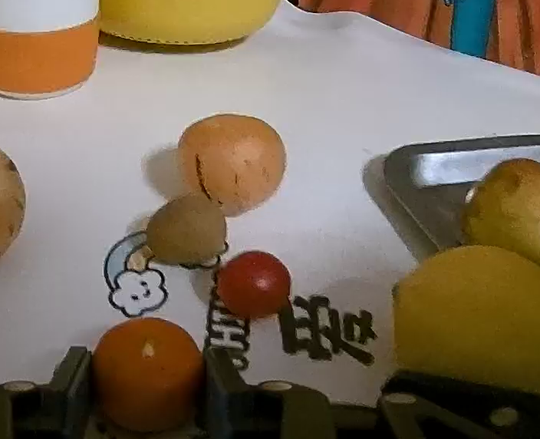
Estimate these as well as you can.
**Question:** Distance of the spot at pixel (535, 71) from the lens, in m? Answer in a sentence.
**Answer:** In this image, the depth of the spot at pixel (535, 71) is roughly 0.849 m.

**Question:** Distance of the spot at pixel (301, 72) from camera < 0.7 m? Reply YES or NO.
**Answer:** YES

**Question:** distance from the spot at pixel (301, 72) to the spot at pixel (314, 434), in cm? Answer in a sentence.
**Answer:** The vector from the spot at pixel (301, 72) to the spot at pixel (314, 434) has a length of 35.2 cm.

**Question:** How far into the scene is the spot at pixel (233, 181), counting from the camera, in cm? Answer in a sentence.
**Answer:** The camera is separated from the spot at pixel (233, 181) by 22.5 cm.

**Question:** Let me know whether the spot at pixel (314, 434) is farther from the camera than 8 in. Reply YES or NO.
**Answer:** NO

